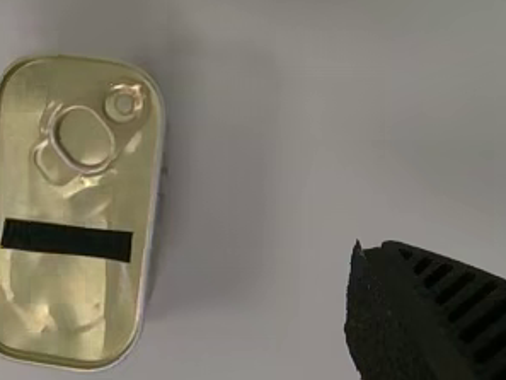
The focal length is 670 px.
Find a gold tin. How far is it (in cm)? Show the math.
Position in the image: (77, 120)
Edges: (55, 365), (85, 58)
Apparent span = √((85 − 55)² + (365 − 58)²) = 308 px
Physical span ≈ 10.0 cm
Distance from the camera = focal length × physical span / apparent span = 670 × 10.0 / 308 = 21.8 cm
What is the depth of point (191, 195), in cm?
26.3
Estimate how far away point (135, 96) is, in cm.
21.4
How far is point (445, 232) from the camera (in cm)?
25.8
